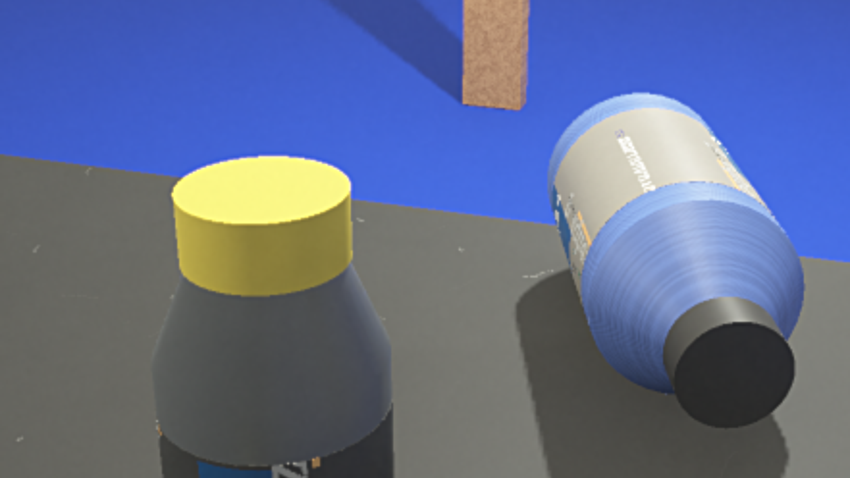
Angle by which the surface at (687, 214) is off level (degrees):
35
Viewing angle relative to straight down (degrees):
65
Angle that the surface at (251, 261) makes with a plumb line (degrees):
0
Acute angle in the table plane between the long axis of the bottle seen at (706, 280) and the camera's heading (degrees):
2
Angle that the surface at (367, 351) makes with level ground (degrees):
67
